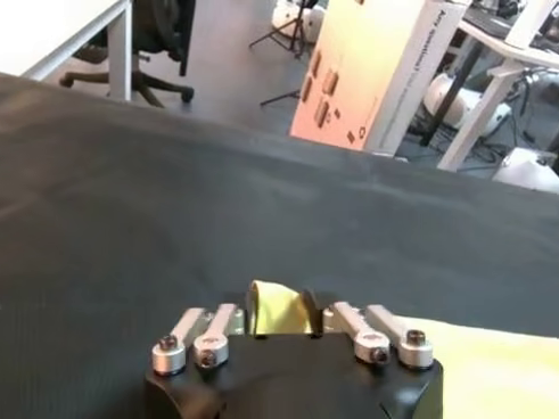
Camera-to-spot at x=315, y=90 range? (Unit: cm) 155.8 centimetres
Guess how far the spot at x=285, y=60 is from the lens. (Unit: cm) 294.5 centimetres
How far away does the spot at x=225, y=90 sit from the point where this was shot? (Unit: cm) 231.1 centimetres
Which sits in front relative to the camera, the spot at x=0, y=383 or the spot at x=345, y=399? the spot at x=345, y=399
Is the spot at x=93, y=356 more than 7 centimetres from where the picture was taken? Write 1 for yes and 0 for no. 1
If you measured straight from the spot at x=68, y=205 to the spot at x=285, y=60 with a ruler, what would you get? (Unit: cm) 294.9 centimetres
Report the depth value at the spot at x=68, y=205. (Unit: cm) 24.3 centimetres
